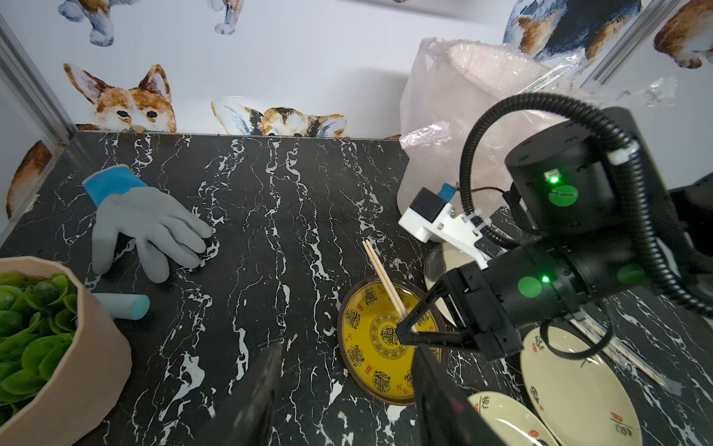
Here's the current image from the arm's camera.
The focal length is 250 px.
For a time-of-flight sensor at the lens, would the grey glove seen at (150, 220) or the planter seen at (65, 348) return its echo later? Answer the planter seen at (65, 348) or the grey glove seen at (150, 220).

the grey glove

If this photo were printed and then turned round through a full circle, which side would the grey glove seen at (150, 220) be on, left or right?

left

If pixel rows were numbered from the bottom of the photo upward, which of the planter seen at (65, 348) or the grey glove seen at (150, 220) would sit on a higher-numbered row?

the grey glove

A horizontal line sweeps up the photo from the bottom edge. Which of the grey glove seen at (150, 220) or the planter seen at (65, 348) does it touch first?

the planter

